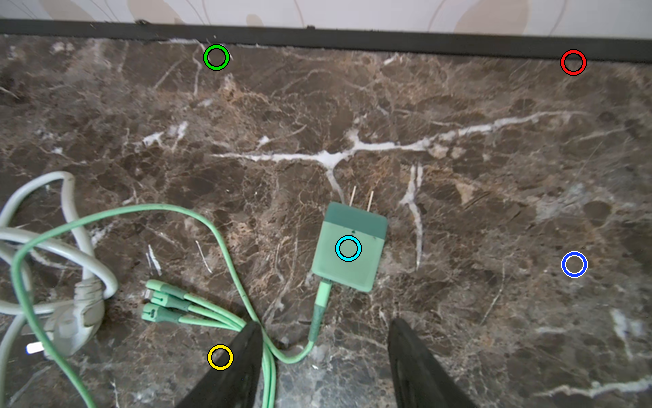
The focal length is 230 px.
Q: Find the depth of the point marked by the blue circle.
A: 15.2 cm
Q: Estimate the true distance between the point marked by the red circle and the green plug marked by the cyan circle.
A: 22.0 cm
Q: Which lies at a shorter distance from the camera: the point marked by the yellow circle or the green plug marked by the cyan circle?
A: the point marked by the yellow circle
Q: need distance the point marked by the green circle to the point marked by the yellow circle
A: 23.2 cm
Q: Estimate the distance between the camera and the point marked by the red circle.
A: 17.5 cm
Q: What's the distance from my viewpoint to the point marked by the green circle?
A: 21.2 cm
